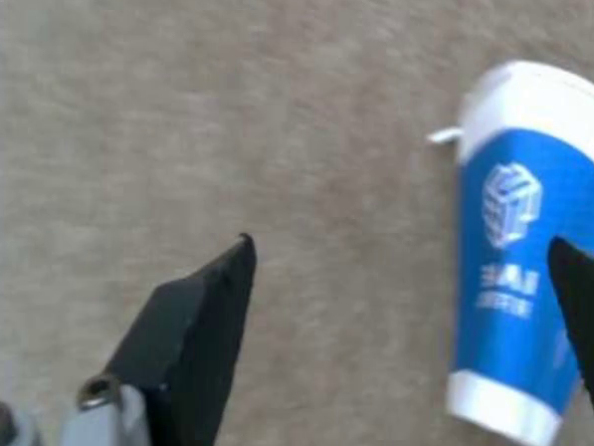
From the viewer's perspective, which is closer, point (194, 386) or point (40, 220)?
point (194, 386)

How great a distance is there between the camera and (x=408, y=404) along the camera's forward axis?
0.244 metres

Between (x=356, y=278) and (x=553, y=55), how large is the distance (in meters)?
0.139

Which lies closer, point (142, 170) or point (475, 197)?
point (475, 197)

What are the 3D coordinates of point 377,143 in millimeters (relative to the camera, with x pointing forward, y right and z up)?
(274, 46, 33)

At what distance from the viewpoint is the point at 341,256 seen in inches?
10.60

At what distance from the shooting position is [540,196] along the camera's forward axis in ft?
0.620

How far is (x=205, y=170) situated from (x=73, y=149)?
8.8 centimetres

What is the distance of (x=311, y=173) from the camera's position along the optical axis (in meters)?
0.283

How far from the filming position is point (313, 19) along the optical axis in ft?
0.973

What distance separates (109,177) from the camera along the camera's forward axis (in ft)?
1.044

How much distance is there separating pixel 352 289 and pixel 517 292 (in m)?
0.097

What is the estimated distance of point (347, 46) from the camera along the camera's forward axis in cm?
28.8

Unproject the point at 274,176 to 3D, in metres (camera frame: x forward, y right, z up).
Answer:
(0.290, -0.012, 0.020)

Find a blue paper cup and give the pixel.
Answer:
(540, 244)

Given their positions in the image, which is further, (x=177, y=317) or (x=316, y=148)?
(x=316, y=148)

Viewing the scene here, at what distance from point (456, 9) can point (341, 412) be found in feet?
0.584

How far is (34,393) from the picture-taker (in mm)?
305
